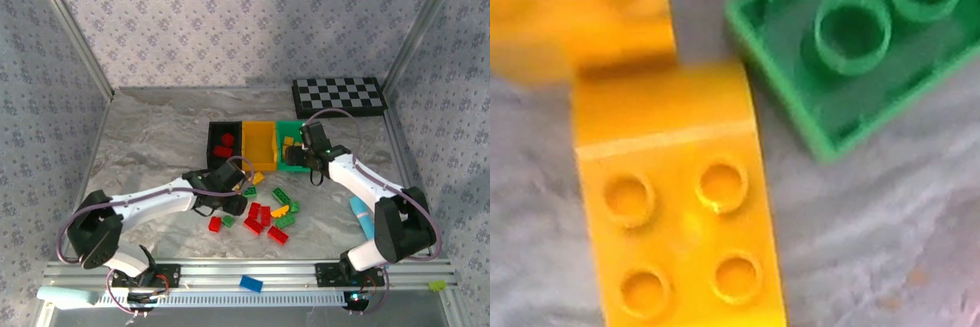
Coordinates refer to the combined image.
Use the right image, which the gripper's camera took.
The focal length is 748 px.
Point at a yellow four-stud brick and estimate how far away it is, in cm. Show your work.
Location: (678, 227)
Opposite edges: (590, 238), (770, 209)
Size in pixels = √((770 − 590)² + (238 − 209)²) = 182 px
Actual size ≈ 3.1 cm
Depth = focal length × actual size / size in pixels = 748 × 3.1 / 182 = 12.7 cm
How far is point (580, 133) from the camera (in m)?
0.128
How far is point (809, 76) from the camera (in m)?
0.131
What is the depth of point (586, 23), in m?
0.107
